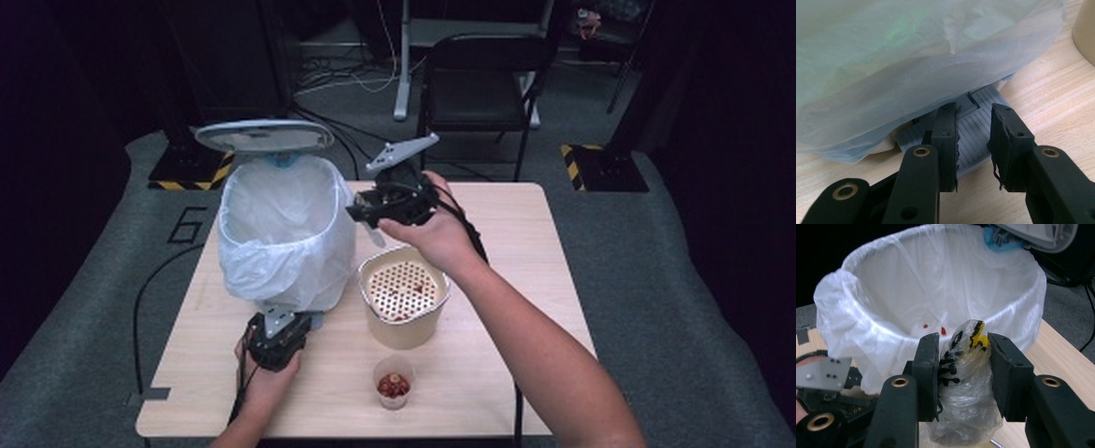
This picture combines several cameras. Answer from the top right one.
the ribbed grey pedal near (979,135) z distance from camera ... 9.8 cm.
camera depth of point (846,131) ... 6.4 cm.
point (1024,147) depth ... 7.0 cm.
range offset point (961,189) behind point (1055,153) ... 4.1 cm.
straight-line distance point (1055,153) to the ribbed grey pedal near (979,135) ... 3.8 cm.
depth of point (904,82) ... 6.2 cm.
camera-to-point (1033,92) distance ... 14.5 cm.
point (1046,119) z distance from camera ... 13.1 cm.
